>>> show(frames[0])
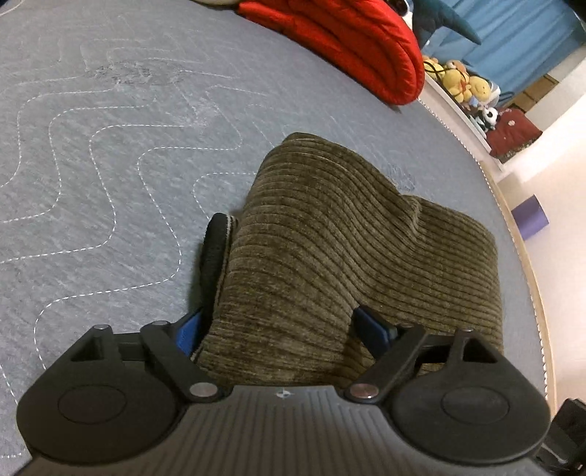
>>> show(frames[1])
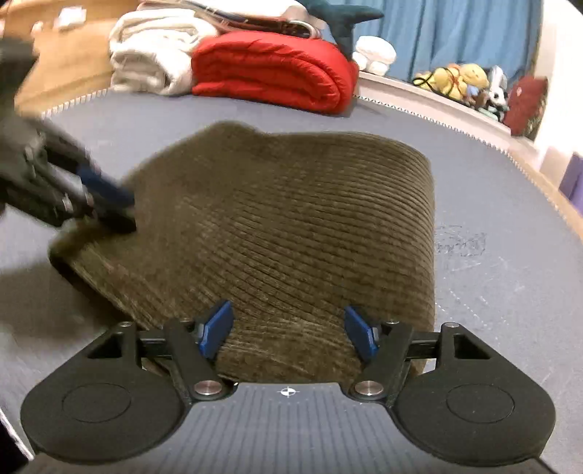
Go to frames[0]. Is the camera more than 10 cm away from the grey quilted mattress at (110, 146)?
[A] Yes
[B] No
[A]
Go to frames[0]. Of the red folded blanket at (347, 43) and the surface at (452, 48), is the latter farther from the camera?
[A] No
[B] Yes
[B]
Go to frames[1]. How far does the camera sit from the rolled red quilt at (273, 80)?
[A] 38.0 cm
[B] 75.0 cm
[B]
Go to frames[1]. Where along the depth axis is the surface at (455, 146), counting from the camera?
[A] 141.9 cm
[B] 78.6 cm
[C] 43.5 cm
[B]
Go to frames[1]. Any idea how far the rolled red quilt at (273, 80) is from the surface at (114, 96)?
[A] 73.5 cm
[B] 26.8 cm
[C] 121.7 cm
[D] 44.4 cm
[A]
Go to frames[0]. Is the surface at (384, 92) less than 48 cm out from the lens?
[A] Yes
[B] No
[B]
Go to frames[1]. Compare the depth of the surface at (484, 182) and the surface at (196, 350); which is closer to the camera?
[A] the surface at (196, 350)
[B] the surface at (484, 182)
[A]
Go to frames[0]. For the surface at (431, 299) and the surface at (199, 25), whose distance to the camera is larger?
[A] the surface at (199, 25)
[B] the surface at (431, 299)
[A]
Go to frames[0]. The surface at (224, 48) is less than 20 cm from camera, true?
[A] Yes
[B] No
[B]
